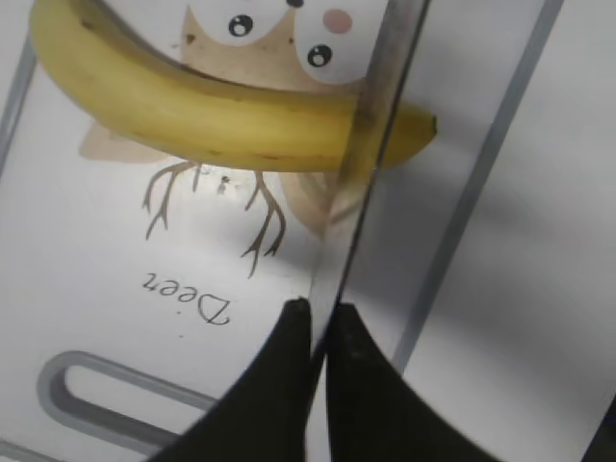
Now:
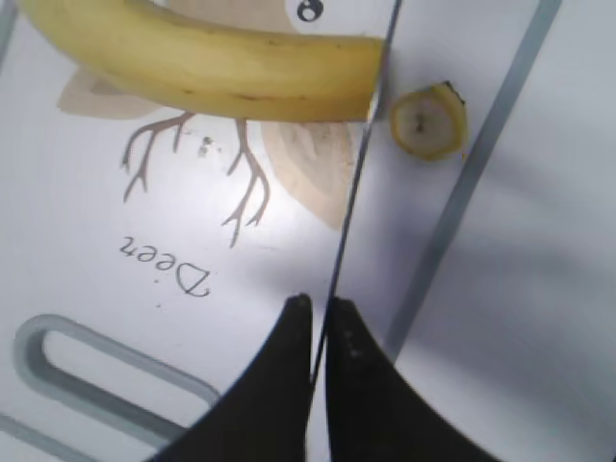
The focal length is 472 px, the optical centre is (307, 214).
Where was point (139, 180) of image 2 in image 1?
[160, 219]
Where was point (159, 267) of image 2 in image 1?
[181, 299]
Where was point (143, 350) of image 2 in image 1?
[168, 378]
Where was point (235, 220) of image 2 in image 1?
[253, 252]
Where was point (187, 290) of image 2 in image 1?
[208, 319]
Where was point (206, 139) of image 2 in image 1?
[224, 178]
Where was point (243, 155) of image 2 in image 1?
[260, 191]
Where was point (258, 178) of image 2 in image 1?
[274, 211]
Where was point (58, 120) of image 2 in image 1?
[77, 165]
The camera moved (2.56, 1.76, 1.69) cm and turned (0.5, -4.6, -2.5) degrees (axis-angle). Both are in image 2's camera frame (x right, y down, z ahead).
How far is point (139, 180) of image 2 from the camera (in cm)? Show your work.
Match in image 1: (160, 219)
Lens distortion: small
With the camera's turn undone = (160, 219) rotated by (-0.5, 4.6, 2.5) degrees = (200, 218)
Shift in x = 200 - 139 = 61 px
Pixels from centre = 200 - 307 = -107 px
Depth = (focal length * move right - pixels from centre * move ahead) / shift = (472 * 2.56 - (-107) * 1.69) / 61 = (1208.32 - (-180.83)) / 61 = 1389.15 / 61 = 22.8 cm
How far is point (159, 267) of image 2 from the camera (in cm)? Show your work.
Match in image 1: (181, 299)
Lens distortion: small
With the camera's turn undone = (181, 299) rotated by (-0.5, 4.6, 2.5) degrees = (217, 297)
Shift in x = 217 - 159 = 58 px
Pixels from centre = 217 - 307 = -90 px
Depth = (focal length * move right - pixels from centre * move ahead) / shift = (472 * 2.56 - (-90) * 1.69) / 58 = (1208.32 - (-152.1)) / 58 = 1360.42 / 58 = 23.5 cm
